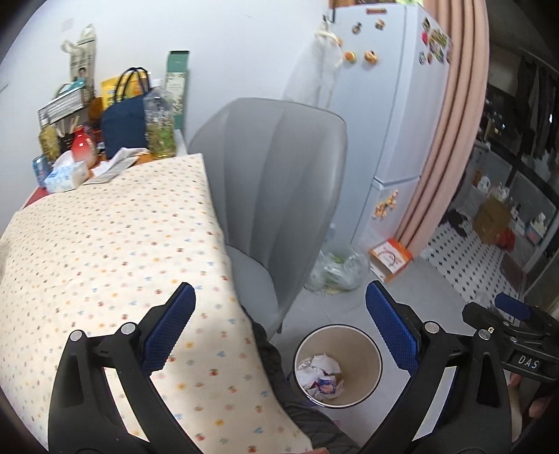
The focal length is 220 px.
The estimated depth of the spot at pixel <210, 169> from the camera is 23.2in.
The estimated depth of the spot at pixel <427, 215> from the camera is 42.3in.
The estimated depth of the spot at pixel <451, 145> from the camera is 32.0in.
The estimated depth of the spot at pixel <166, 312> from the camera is 3.1in.
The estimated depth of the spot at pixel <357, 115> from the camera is 33.5in.
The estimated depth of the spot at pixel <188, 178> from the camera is 17.4in.
